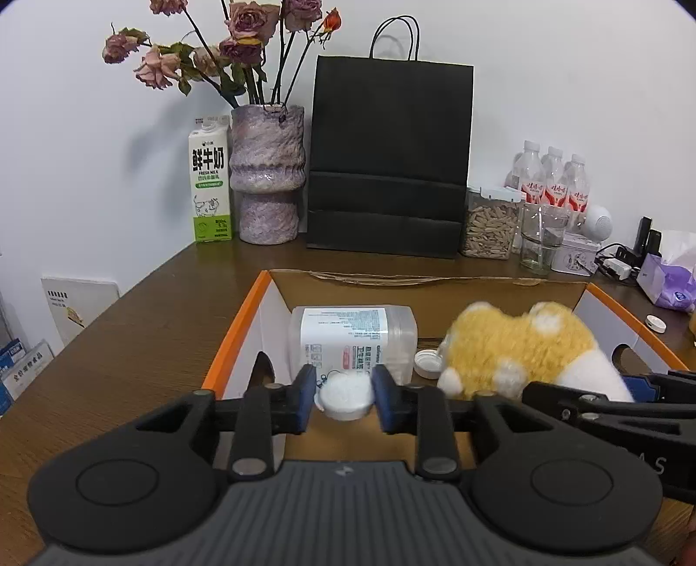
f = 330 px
### Depth estimate for the orange-rimmed box at (234,335), please. Round it.
I'd say 7 inches.

### What distance separates the white cap at (346,395) from the camera? Round it.
The white cap at (346,395) sits about 5 inches away.

### depth of the surface at (367,120)
Round it.
18 inches or so.

### Verify: the surface at (538,158) has smaller depth from the camera than the surface at (525,299).
No.

